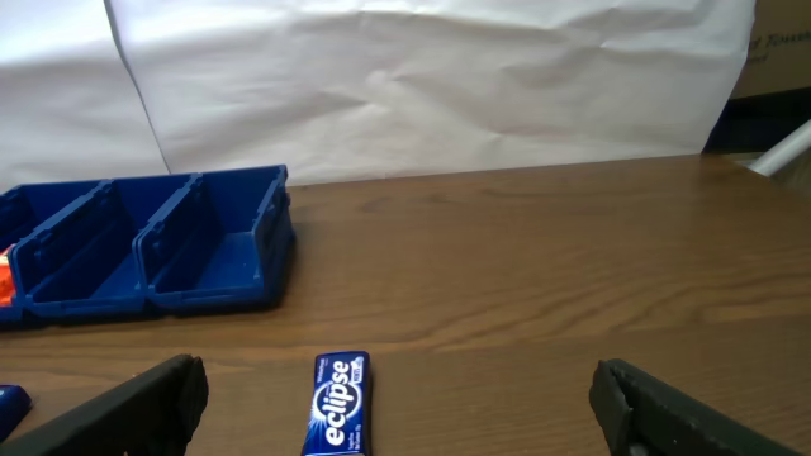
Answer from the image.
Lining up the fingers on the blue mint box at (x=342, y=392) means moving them 40 millimeters to the left and 137 millimeters down.
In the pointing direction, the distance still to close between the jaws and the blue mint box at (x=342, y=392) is 107 millimeters.
